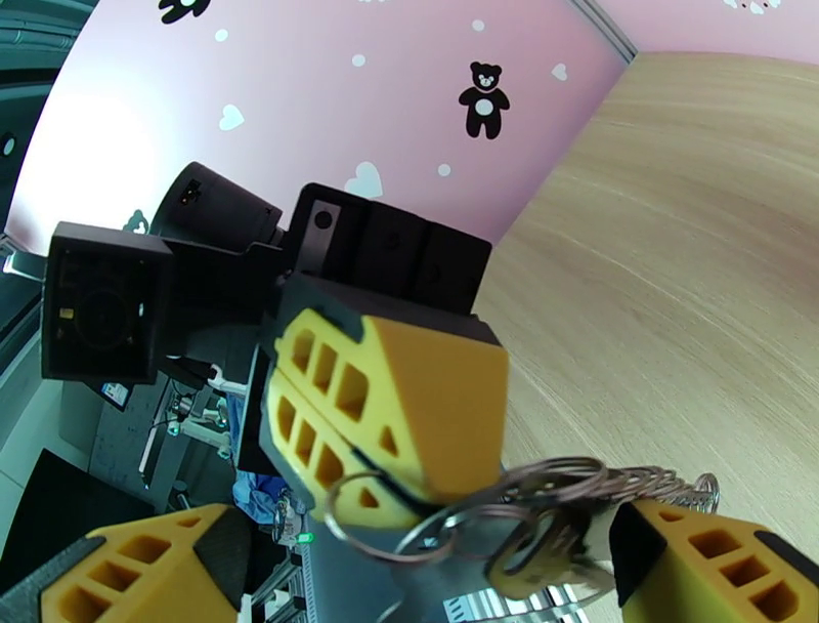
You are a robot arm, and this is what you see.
Camera view: the keys at pixel (549, 554) left or right of the gripper? -> right
